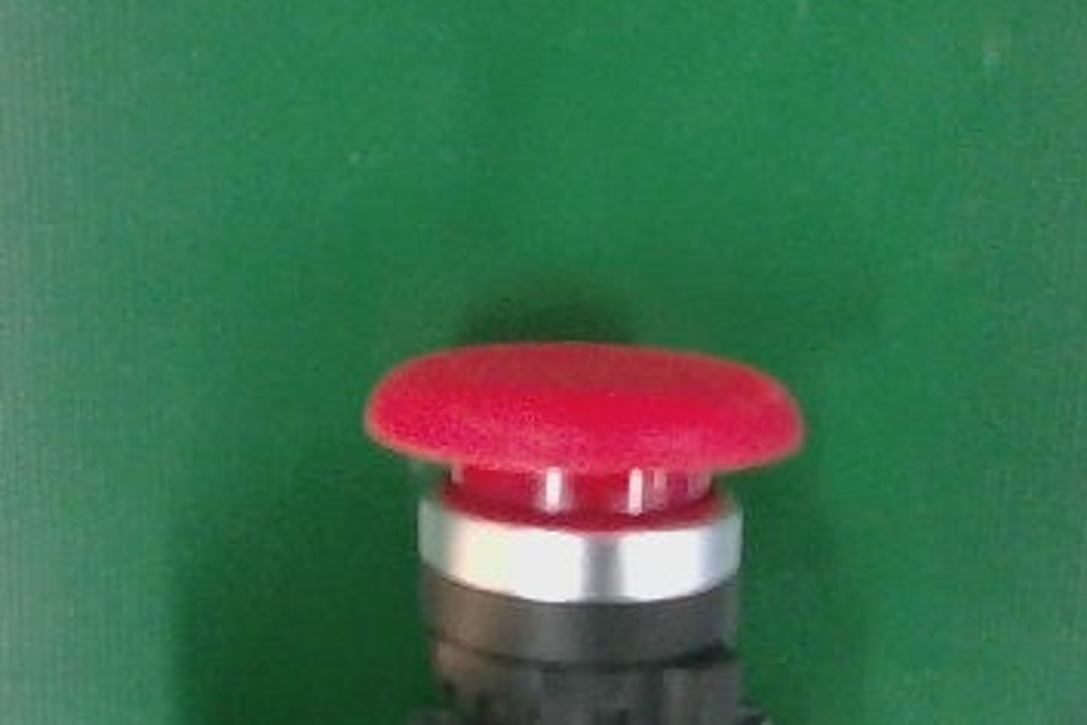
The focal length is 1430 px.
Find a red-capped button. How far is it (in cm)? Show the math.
Position in the image: (541, 428)
Opposite edges: (370, 430), (802, 430)
Size in the image = 802 - 370 = 432 px
Physical size ≈ 4.1 cm
Depth = focal length × physical size / size in the image = 1430 × 4.1 / 432 = 13.6 cm
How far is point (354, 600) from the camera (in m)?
0.152
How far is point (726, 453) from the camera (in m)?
0.129
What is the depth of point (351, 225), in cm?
14.7
